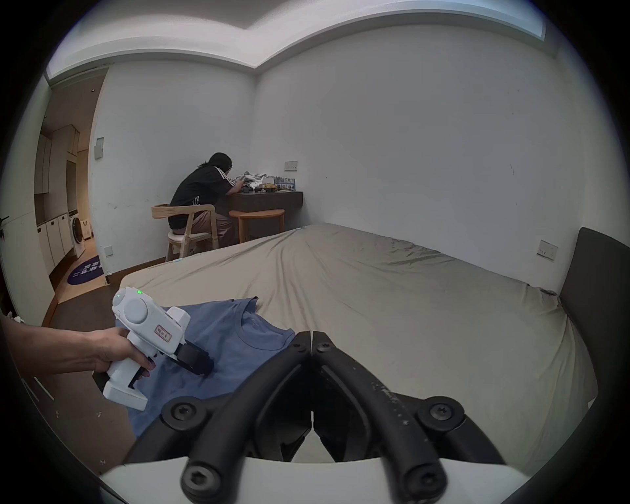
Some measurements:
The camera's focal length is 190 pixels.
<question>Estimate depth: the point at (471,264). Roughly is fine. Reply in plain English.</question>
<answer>The range from the camera to the point at (471,264) is 90 centimeters.</answer>
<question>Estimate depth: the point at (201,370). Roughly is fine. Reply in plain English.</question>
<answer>The range from the camera to the point at (201,370) is 26 centimeters.</answer>
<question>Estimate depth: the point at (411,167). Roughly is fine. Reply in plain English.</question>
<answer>The range from the camera to the point at (411,167) is 102 centimeters.</answer>
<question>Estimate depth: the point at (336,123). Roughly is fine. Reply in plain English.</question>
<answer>The range from the camera to the point at (336,123) is 126 centimeters.</answer>
